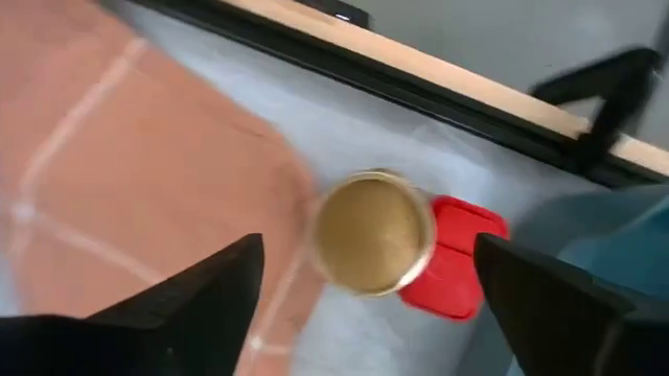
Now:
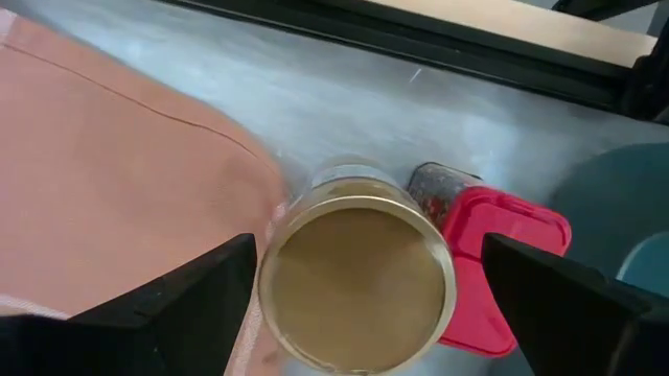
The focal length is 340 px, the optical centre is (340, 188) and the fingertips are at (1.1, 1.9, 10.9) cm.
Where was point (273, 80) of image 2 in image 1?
[320, 114]
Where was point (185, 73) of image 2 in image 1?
[257, 100]
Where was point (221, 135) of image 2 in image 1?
[277, 146]
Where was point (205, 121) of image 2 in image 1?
[267, 135]
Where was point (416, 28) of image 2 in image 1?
[425, 90]
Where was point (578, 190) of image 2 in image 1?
[537, 225]
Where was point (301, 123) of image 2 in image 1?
[336, 148]
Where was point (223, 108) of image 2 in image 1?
[281, 129]
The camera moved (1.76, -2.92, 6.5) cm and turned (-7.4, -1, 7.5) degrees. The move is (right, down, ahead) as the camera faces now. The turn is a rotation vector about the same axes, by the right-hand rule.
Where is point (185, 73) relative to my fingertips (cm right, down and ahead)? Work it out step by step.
Same point in image 1: (257, 100)
Lens distortion: small
Without the rotation = (257, 100) rotated by (7.4, 1, -7.5) degrees = (246, 64)
Shift in x = 246 - 185 = 61 px
Pixels from centre = 246 - 340 = -94 px
Depth = (focal length × move right - pixels from centre × move ahead) / shift = (340 × 1.76 - (-94) × 6.5) / 61 = (598.4 - (-611)) / 61 = 1209.4 / 61 = 19.8 cm
Right of the camera = (x - centre x) × depth / focal length = (185 - 340) × 19.8 / 340 = -9.0 cm
Down from the camera = (y - centre y) × depth / focal length = (73 - 188) × 19.8 / 340 = -6.7 cm
Offset = (right, down, depth) - fingertips = (-9.0, -6.7, 19.8) - (1.1, 1.9, 10.9) = (-10.1, -8.6, 8.9) cm
Would the fingertips close on that exact spot? no
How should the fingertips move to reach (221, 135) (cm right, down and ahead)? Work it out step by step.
Same point in image 1: (277, 146)
Lens distortion: small
Without the rotation = (277, 146) rotated by (7.4, 1, -7.5) degrees = (274, 109)
Shift in x = 274 - 221 = 53 px
Pixels from centre = 274 - 340 = -66 px
Depth = (focal length × move right - pixels from centre × move ahead) / shift = (340 × 1.76 - (-66) × 6.5) / 53 = (598.4 - (-429)) / 53 = 1027.4 / 53 = 19.4 cm
Right of the camera = (x - centre x) × depth / focal length = (221 - 340) × 19.4 / 340 = -6.8 cm
Down from the camera = (y - centre y) × depth / focal length = (135 - 188) × 19.4 / 340 = -3.0 cm
Offset = (right, down, depth) - fingertips = (-6.8, -3.0, 19.4) - (1.1, 1.9, 10.9) = (-7.9, -4.9, 8.5) cm
Would the fingertips close on that exact spot? no
